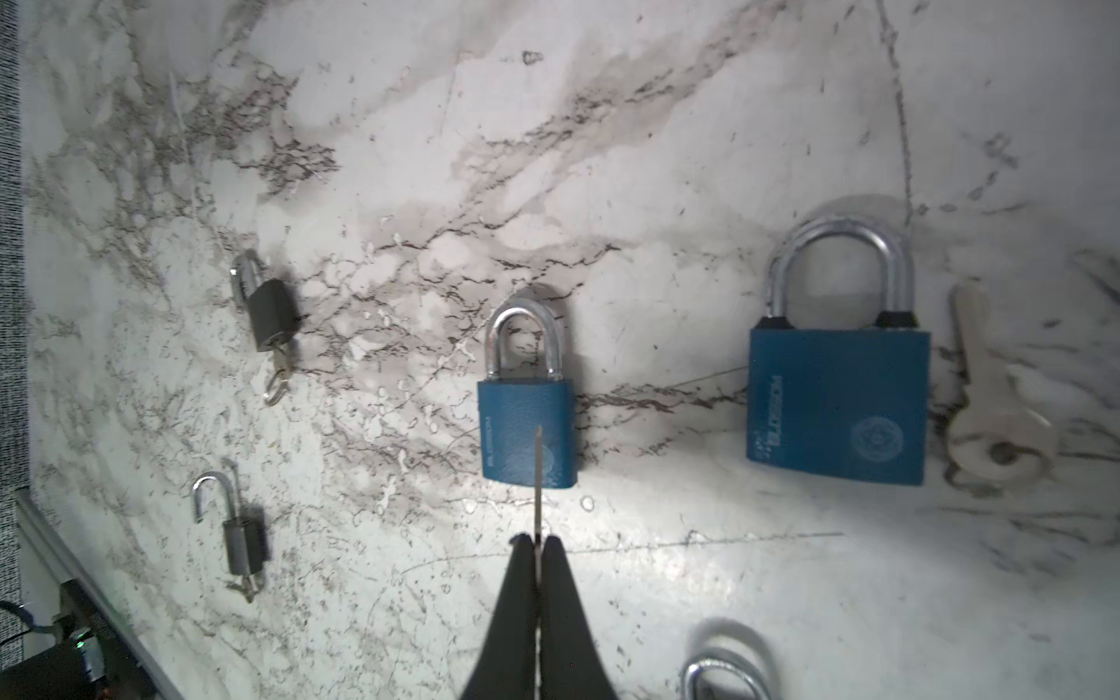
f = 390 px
Prompt: With only the camera's flash lighting them and equally reflective surfaces, which should I tell someone will look brighter, the blue padlock at pixel (837, 389) or the shackle at pixel (519, 307)?
Options: the shackle | the blue padlock
Response: the blue padlock

Prompt: For the slowest grab of the key at pixel (1001, 438), should the gripper parked at the left or right edge of the picture be used?
Options: right | left
Response: left

Prompt: Which direction, left or right as seen by the camera, moves the key at pixel (1001, 438) horizontally farther from the shackle at pixel (519, 307)?
Options: right | left
Response: right

Prompt: Mirror the photo across its vertical centre line. From the shackle at pixel (519, 307), which way is the blue padlock at pixel (837, 389) now, left or right?
Options: right | left
Response: left

Prompt: Which half of the frame is the worse place to drop a tool that must not touch the blue padlock at pixel (837, 389), left or right?
Options: right | left
Response: right

